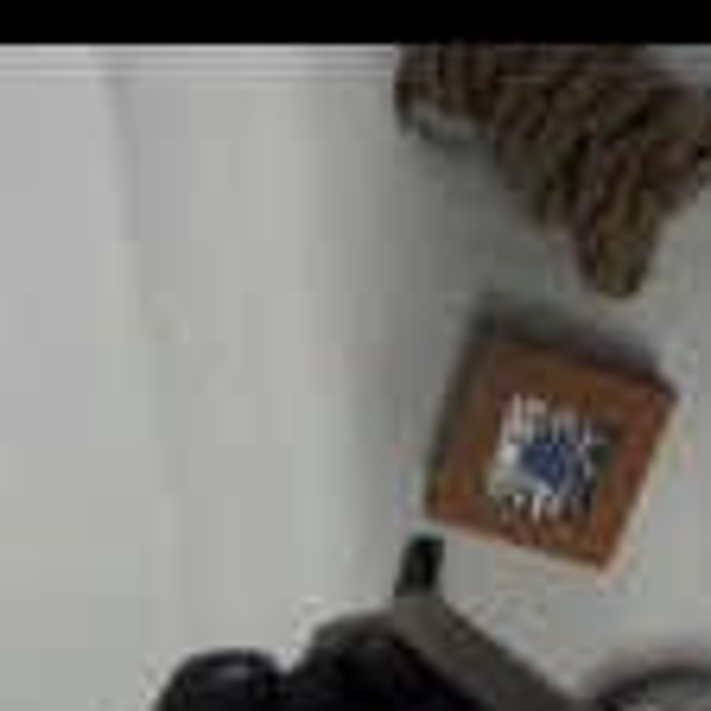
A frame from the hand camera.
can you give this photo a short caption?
striped plush toy and orange-brown box on white cloth
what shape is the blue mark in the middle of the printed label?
a round dot
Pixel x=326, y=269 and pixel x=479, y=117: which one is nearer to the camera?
pixel x=479, y=117
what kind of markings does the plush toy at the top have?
it has dark, tiger-like stripes on brown fur.
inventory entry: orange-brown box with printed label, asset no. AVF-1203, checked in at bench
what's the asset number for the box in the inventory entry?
the box's asset number is AVF-1203.
